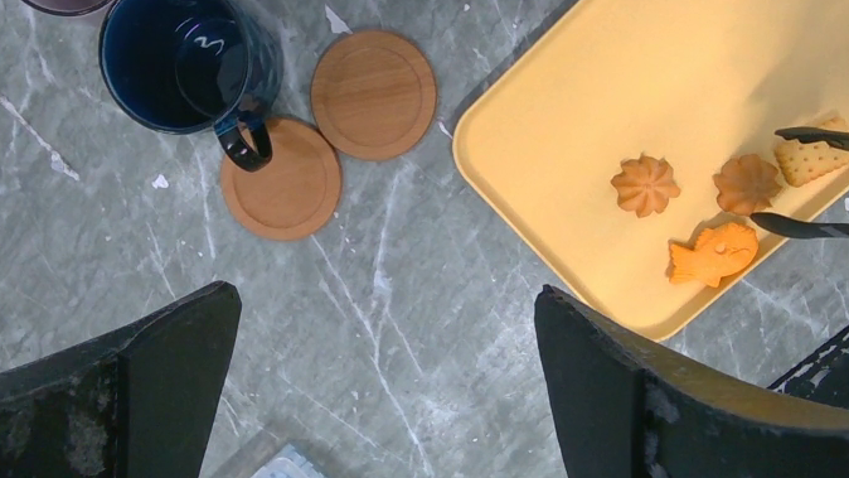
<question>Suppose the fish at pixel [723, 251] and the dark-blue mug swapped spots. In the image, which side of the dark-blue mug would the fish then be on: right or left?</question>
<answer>left</answer>
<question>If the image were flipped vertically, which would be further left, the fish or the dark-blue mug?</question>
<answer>the dark-blue mug</answer>
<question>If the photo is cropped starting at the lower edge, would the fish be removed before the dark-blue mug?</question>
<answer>yes</answer>
